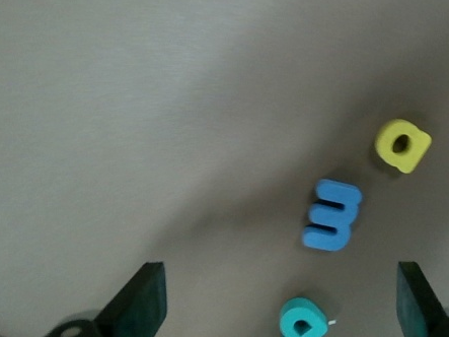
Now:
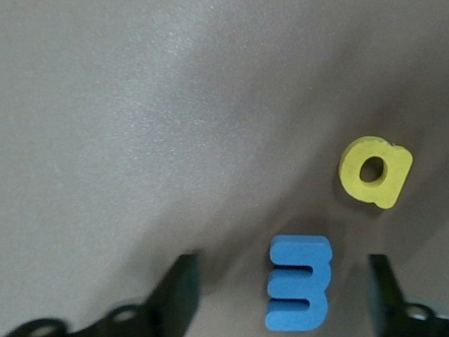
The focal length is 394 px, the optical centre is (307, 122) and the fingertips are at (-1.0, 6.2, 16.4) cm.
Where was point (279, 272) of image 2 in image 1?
[319, 205]
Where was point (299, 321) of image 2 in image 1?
[328, 242]
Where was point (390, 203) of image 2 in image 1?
[409, 170]
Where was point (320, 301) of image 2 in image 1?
[345, 231]
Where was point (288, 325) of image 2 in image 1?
[319, 244]
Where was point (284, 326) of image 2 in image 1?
[316, 244]
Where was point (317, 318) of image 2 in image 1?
[341, 242]
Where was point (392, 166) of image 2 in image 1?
[416, 144]
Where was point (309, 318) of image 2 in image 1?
[335, 241]
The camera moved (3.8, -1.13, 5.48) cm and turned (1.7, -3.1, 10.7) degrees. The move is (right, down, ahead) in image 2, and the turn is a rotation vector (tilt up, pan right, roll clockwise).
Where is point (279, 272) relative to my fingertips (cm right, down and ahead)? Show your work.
Match in image 1: (319, 205)
Lens distortion: small
With the camera's turn undone = (319, 205) rotated by (-1.7, 3.1, -10.7) degrees = (357, 212)
Disparity in x = 357 - 279 = 78 px
Pixels from centre = 357 - 307 = 50 px
Depth = (focal length × move right - pixels from centre × move ahead) / disparity = (394 × 3.8 - 50 × 5.48) / 78 = (1497.2 - 274) / 78 = 1223.2 / 78 = 15.7 cm
Right of the camera = (x - centre x) × depth / focal length = (279 - 307) × 15.7 / 394 = -1.1 cm
Down from the camera = (y - centre y) × depth / focal length = (272 - 122) × 15.7 / 394 = 6.0 cm
From the fingertips = (right, down, depth) - fingertips = (-1.1, 6.0, 15.7) - (-1.0, 6.2, 16.4) = (-0.1, -0.2, -0.7) cm
Between the fingers? yes
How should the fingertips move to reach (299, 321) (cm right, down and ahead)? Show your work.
Match in image 1: (328, 242)
Lens distortion: small
With the camera's turn undone = (328, 242) rotated by (-1.7, 3.1, -10.7) degrees = (373, 247)
Disparity in x = 373 - 299 = 74 px
Pixels from centre = 373 - 307 = 66 px
Depth = (focal length × move right - pixels from centre × move ahead) / disparity = (394 × 3.8 - 66 × 5.48) / 74 = (1497.2 - 361.68) / 74 = 1135.52 / 74 = 15.3 cm
Right of the camera = (x - centre x) × depth / focal length = (299 - 307) × 15.3 / 394 = -0.3 cm
Down from the camera = (y - centre y) × depth / focal length = (321 - 122) × 15.3 / 394 = 7.7 cm
From the fingertips = (right, down, depth) - fingertips = (-0.3, 7.7, 15.3) - (-1.0, 6.2, 16.4) = (0.7, 1.5, -1.1) cm
Between the fingers? maybe
